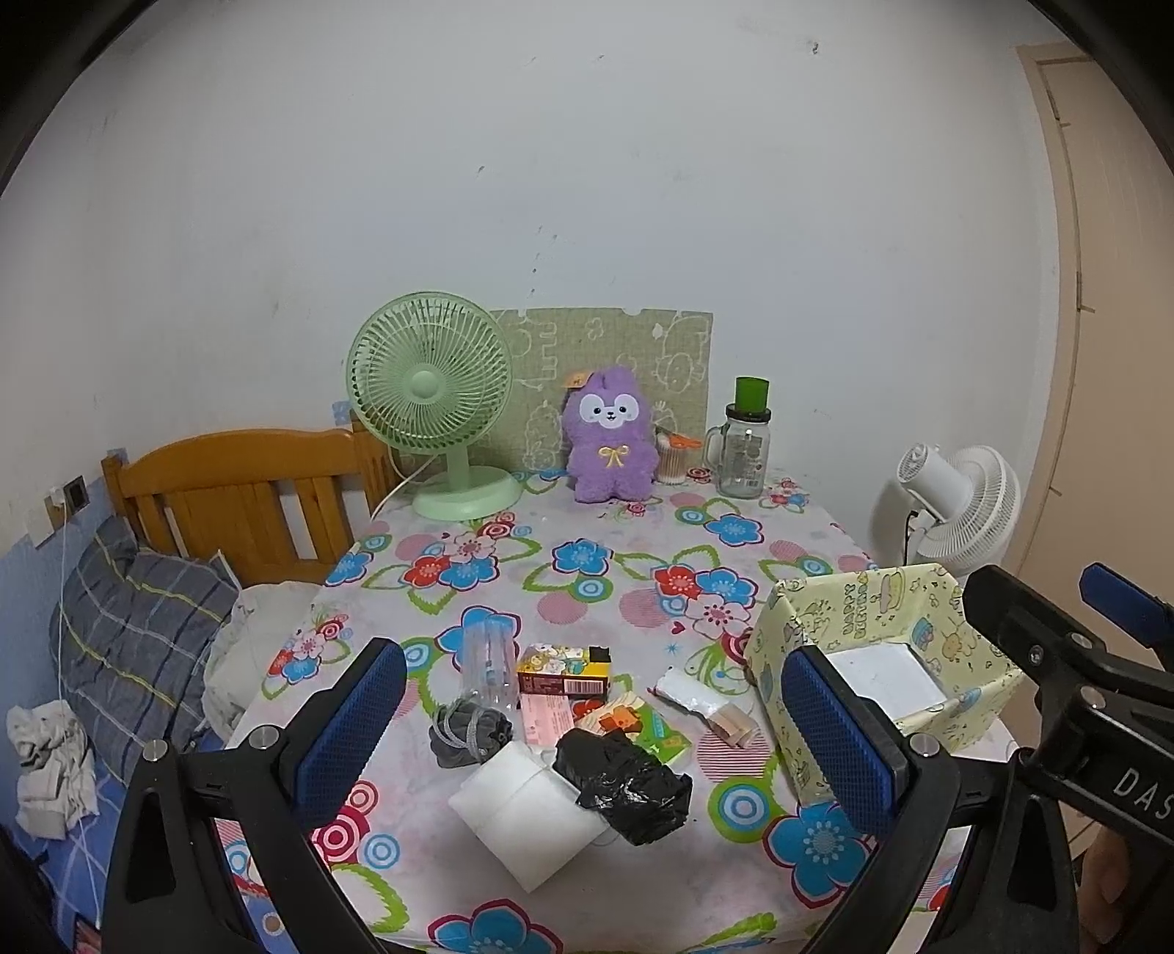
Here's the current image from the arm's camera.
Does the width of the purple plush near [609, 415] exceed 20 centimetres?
no
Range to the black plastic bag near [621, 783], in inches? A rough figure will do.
~9 inches
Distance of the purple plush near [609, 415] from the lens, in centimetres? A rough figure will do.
~68 centimetres
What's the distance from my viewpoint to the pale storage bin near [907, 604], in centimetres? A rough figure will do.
~35 centimetres
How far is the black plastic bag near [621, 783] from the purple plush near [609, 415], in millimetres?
~540 millimetres
